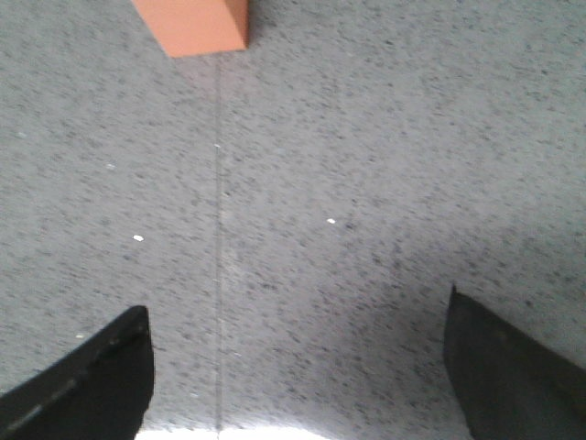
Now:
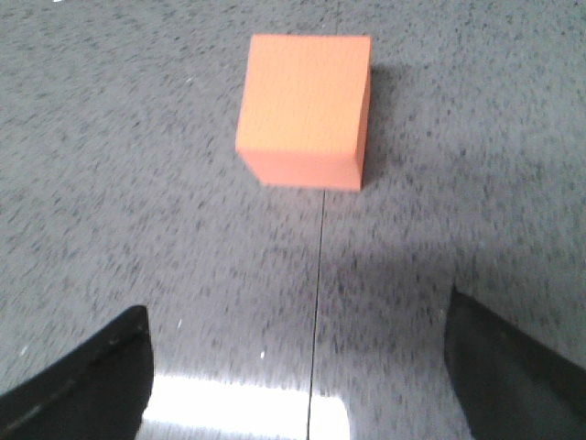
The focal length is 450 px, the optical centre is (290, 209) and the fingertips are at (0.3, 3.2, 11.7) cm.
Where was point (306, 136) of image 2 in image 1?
out of view
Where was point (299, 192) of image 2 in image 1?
[198, 57]
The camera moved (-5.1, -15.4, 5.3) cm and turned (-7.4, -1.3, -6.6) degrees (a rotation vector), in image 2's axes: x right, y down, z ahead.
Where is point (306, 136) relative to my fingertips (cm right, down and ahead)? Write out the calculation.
In image 1: out of view, so can't triangulate
Depth by eye ≈ 21.5 cm
Right of the camera = (x - centre x) · depth / focal length = (306 - 290) · 21.5 / 450 = 0.8 cm
Down from the camera = (y - centre y) · depth / focal length = (136 - 209) · 21.5 / 450 = -3.5 cm
From the fingertips = (right, down, depth) - fingertips = (0.8, -3.5, 21.5) - (0.3, 3.2, 11.7) = (0.5, -6.7, 9.8) cm
Between the fingers? no
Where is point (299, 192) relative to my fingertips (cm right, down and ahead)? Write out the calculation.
In image 1: (198, 57)
Lens distortion: small
Without the rotation = (198, 57) rotated by (7.4, 1.3, 6.6) degrees = (226, -20)
Disparity in y = -20 - 192 = -212 px
Pixels from centre = -20 - 209 = -229 px
Depth = (focal length · move down - pixels from centre · move ahead) / disparity = (450 · (-15.4) - (-229) · 5.3) / (-212) = (-6930 - (-1213.7)) / (-212) = -5716.3 / (-212) = 27.0 cm
Right of the camera = (x - centre x) · depth / focal length = (299 - 290) · 27.0 / 450 = 0.5 cm
Down from the camera = (y - centre y) · depth / focal length = (192 - 209) · 27.0 / 450 = -1.0 cm
From the fingertips = (right, down, depth) - fingertips = (0.5, -1.0, 27.0) - (0.3, 3.2, 11.7) = (0.2, -4.2, 15.3) cm
Between the fingers? no
